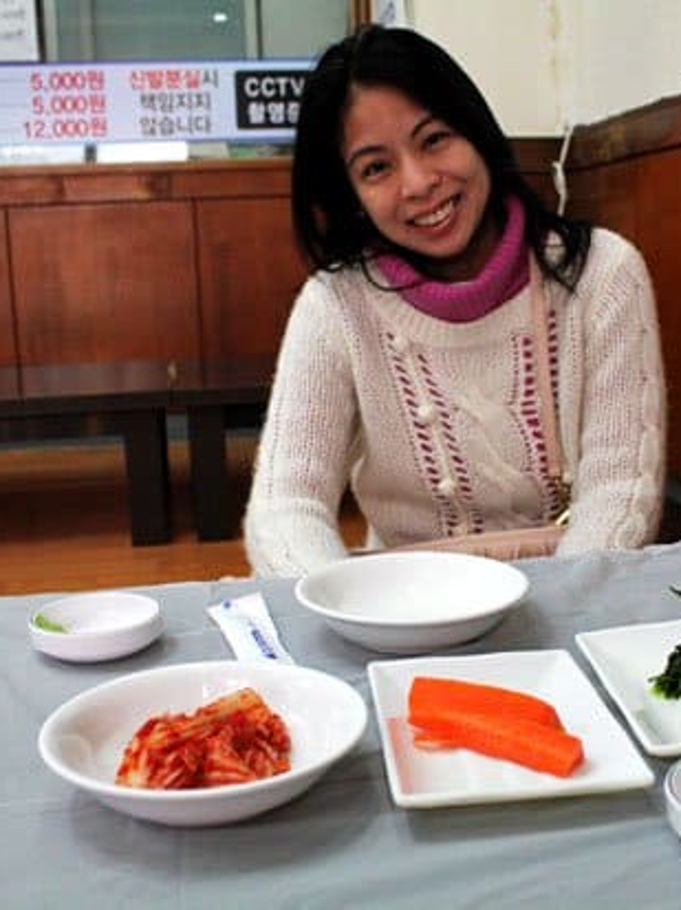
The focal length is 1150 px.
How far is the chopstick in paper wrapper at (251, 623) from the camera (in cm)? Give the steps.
Opposite edges: (248, 593), (281, 662)
Physical size ≈ 6.1 cm
Apparent size = sqrt((281 - 248)^2 + (662 - 593)^2) = 76 px
Distance = focal length * physical size / apparent size = 1150 * 6.1 / 76 = 92.3 cm
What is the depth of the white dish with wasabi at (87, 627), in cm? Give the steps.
Opposite edges: (29, 635), (163, 619)
Physical size ≈ 10.4 cm
Apparent size = sqrt((163 - 29)^2 + (635 - 619)^2) = 135 px
Distance = focal length * physical size / apparent size = 1150 * 10.4 / 135 = 88.6 cm
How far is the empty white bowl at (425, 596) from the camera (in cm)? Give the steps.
Opposite edges: (293, 590), (528, 590)
Physical size ≈ 19.8 cm
Apparent size = 528 - 293 = 235 px
Distance = focal length * physical size / apparent size = 1150 * 19.8 / 235 = 96.9 cm
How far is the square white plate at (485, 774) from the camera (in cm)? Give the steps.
Opposite edges: (387, 780), (646, 760)
Physical size ≈ 15.4 cm
Apparent size = sqrt((646 - 387)^2 + (780 - 760)^2) = 260 px
Distance = focal length * physical size / apparent size = 1150 * 15.4 / 260 = 68.1 cm
